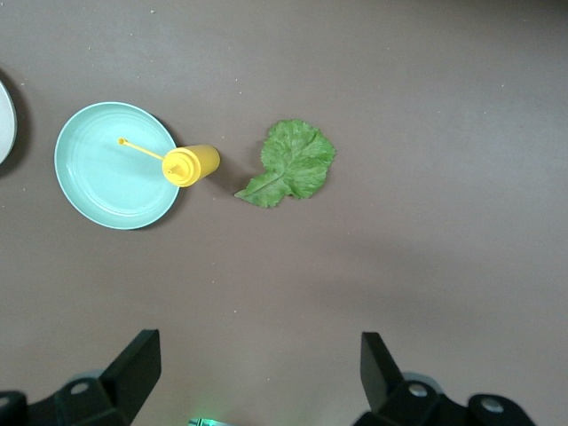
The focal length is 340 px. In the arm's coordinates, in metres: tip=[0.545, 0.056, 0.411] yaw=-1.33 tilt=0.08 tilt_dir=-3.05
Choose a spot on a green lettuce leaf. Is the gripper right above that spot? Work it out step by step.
Green lettuce leaf: pixel (296, 155)
Going straight down, the gripper lands at: (280, 202)
Offset right in the picture ≈ 0.028 m
Offset up in the picture ≈ 0.076 m
Picture right, in the arm's axes = (cos(yaw), sin(yaw)) = (cos(-1.33), sin(-1.33)) = (0.238, -0.971)
Picture up, in the arm's axes = (-sin(yaw), cos(yaw)) = (0.971, 0.238)
Move = offset right · picture right + offset up · picture up = 0.028 · (0.238, -0.971) + 0.076 · (0.971, 0.238) = (0.080, -0.009) m
Target = tip + move = (0.545, 0.056) + (0.080, -0.009) = (0.625, 0.047) m
Distance to move = √(0.080² + (-0.009)²) = 0.081 m
Lined up (within 0.02 m)? 0.081 ≥ 0.02, so no
